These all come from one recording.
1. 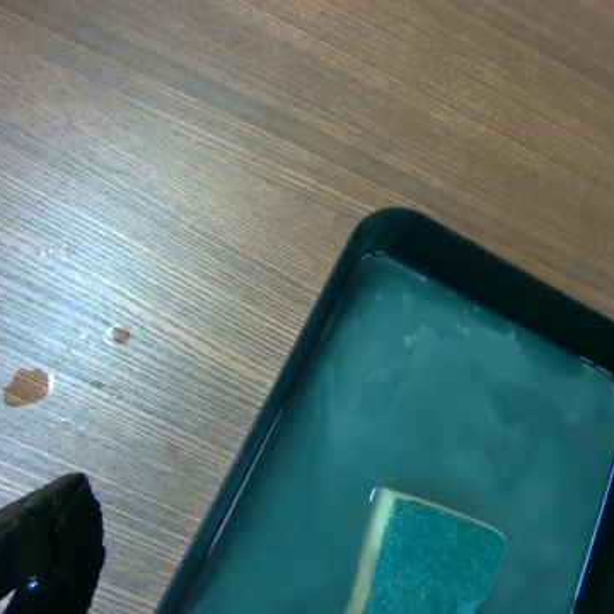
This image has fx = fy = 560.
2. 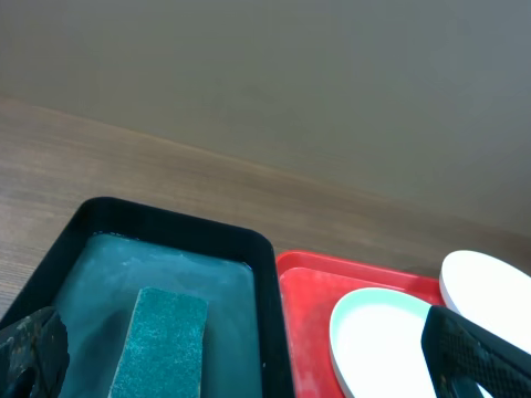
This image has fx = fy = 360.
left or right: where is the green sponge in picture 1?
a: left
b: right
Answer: b
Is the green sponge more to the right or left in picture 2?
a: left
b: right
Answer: a
